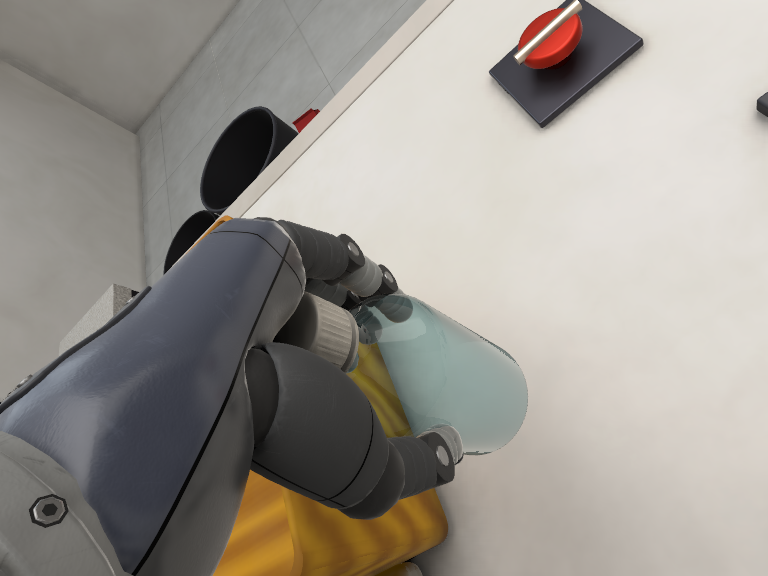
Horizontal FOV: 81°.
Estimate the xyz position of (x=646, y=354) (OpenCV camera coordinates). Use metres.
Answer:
(0.171, 0.043, 0.294)

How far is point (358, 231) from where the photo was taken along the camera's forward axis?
0.494 m

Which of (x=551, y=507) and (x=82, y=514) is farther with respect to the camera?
(x=551, y=507)

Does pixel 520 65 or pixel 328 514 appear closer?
pixel 328 514

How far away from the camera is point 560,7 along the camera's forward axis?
16.27 inches

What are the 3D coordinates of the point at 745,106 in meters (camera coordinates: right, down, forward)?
(0.243, -0.122, 0.305)

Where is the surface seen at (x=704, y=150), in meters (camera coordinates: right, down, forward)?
(0.220, -0.095, 0.311)

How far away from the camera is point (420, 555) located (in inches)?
13.49

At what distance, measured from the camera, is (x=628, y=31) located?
36.5cm

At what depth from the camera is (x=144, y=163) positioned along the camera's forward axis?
3080mm

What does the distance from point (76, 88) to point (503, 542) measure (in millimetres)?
3768

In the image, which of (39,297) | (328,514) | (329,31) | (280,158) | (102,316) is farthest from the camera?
(329,31)

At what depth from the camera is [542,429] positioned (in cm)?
31.8

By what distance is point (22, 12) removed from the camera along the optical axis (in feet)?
8.653

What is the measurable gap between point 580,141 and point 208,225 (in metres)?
1.481

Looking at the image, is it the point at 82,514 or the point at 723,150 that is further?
the point at 723,150

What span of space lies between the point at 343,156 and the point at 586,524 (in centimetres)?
44.4

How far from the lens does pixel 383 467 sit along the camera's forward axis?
0.381 ft

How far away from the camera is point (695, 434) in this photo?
267mm

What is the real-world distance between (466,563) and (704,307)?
0.770 ft

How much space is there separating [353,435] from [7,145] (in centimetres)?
305.3

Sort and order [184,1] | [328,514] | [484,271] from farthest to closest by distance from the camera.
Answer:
[184,1]
[484,271]
[328,514]

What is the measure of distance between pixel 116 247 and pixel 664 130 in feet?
8.942
